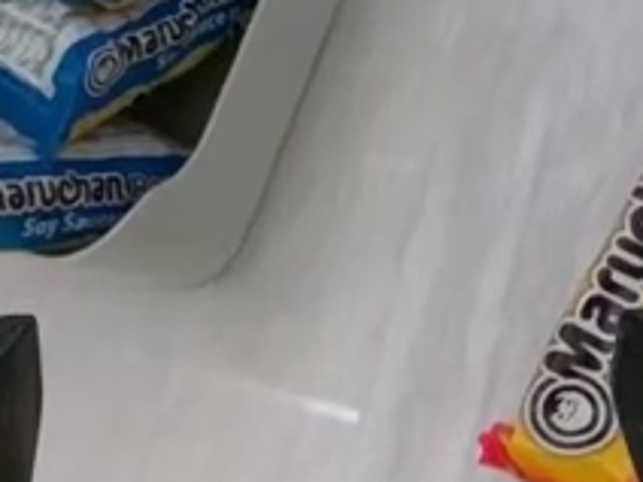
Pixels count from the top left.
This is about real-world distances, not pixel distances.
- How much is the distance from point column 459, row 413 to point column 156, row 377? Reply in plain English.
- Estimated: 10.4 cm.
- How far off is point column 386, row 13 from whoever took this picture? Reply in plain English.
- Roughly 33.7 cm from the viewpoint.
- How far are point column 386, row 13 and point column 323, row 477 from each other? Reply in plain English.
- Roughly 15.5 cm.
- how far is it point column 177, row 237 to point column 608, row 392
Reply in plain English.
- Roughly 12.6 cm in a straight line.
